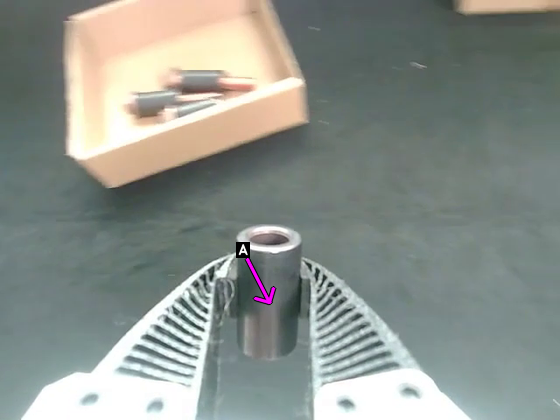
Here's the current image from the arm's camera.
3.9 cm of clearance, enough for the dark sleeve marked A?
yes
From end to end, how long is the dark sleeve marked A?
Estimated 4.2 cm.
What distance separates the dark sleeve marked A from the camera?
11.8 cm or so.
